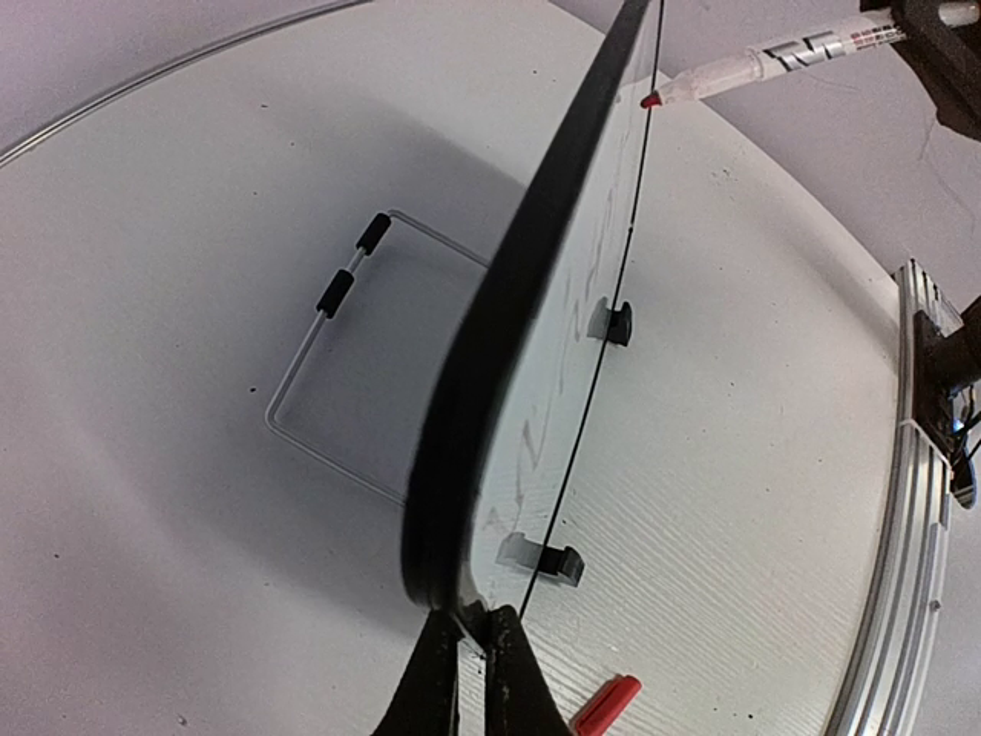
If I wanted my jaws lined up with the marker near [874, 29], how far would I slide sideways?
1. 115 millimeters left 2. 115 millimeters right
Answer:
2. 115 millimeters right
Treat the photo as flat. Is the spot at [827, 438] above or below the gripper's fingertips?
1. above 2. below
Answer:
1. above
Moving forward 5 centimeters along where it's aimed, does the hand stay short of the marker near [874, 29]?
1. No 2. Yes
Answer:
2. Yes
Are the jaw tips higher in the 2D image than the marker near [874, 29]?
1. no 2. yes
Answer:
1. no
